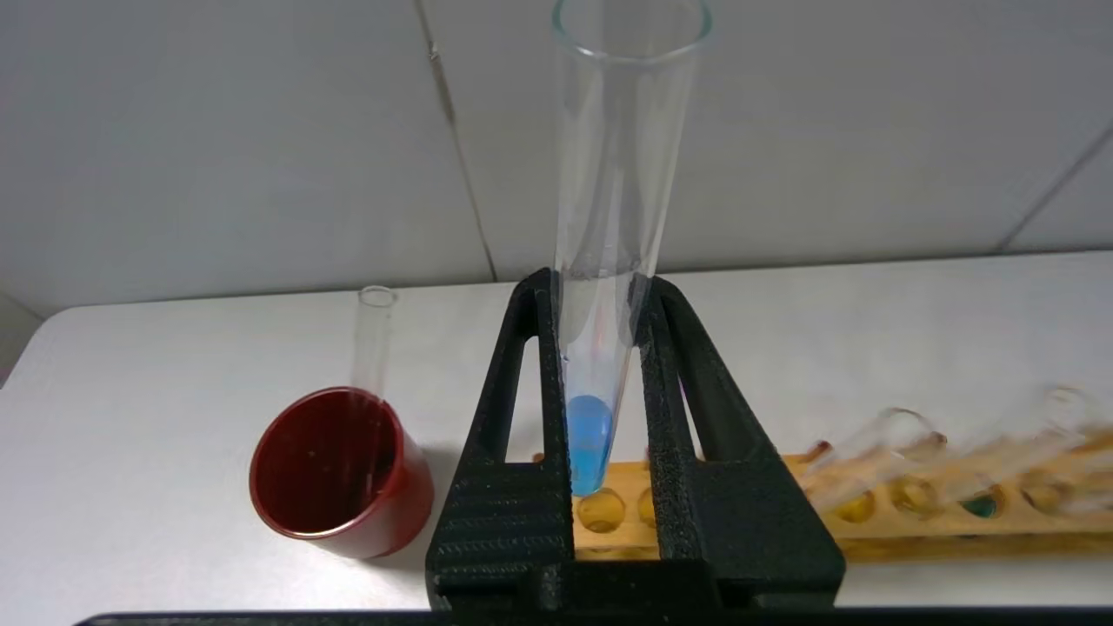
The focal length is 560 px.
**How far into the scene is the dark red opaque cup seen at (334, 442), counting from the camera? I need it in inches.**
14 inches

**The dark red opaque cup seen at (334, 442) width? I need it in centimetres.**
10 centimetres

